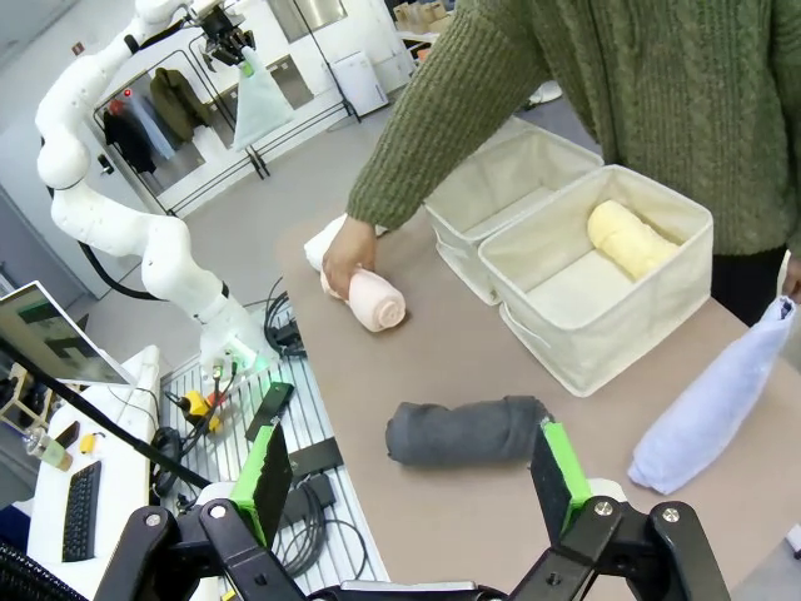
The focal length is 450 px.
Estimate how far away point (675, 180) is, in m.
0.565
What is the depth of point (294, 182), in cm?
365.0
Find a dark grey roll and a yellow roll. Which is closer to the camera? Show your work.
Dark grey roll: pixel (482, 432), depth: about 51.3 cm
Yellow roll: pixel (621, 237), depth: about 62.7 cm
Compare the depths: 51.3 < 62.7
Closer: dark grey roll
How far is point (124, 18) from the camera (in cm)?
292.4
